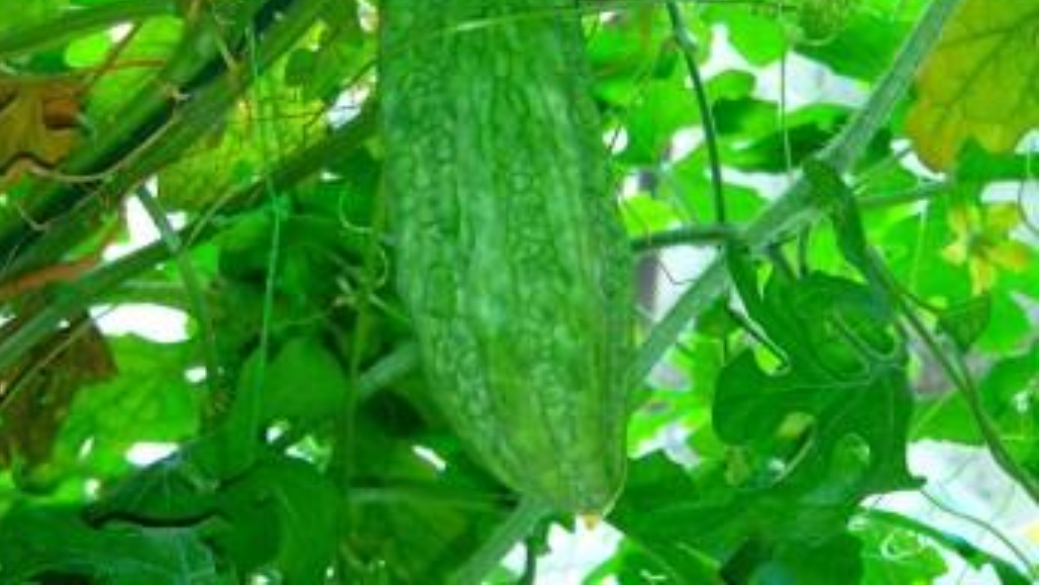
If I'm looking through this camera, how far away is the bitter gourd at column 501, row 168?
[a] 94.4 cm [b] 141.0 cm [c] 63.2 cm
a

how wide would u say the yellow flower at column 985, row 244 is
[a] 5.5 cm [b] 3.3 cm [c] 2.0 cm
b

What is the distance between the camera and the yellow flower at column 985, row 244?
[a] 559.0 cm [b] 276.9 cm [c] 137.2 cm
c

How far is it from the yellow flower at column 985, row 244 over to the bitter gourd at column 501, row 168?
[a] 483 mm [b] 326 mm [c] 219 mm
a

